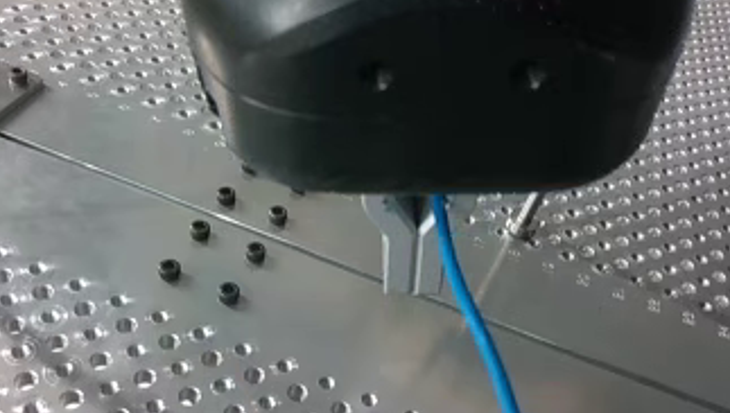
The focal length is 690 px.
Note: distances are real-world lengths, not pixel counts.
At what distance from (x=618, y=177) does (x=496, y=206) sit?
4.12 inches

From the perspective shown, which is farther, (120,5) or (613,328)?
(120,5)

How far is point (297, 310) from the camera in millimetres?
325

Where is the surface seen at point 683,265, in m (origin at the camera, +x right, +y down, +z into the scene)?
(0.191, 0.035, 0.414)

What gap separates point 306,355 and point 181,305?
62 millimetres

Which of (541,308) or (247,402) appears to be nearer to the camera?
(247,402)

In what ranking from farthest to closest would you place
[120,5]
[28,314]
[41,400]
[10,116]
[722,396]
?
[120,5], [10,116], [722,396], [28,314], [41,400]

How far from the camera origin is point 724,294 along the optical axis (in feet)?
1.312

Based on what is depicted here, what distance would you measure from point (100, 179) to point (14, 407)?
0.440 feet

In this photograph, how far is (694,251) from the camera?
42.3 cm

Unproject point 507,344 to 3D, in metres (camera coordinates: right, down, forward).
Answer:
(0.071, 0.068, 0.339)

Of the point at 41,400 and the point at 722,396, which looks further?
the point at 722,396

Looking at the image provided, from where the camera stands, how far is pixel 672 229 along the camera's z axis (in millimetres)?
436

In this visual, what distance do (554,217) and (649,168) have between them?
10.7 centimetres

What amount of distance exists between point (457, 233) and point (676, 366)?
132 mm

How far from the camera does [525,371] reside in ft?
1.078

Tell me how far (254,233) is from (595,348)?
0.606 feet

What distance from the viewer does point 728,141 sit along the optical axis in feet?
1.744

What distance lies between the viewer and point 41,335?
287 mm

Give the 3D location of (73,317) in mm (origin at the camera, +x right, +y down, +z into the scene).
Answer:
(-126, 48, 296)

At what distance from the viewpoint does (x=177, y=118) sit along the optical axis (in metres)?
0.410

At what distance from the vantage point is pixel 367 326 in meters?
0.328

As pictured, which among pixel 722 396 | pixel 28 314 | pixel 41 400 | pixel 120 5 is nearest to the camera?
pixel 41 400
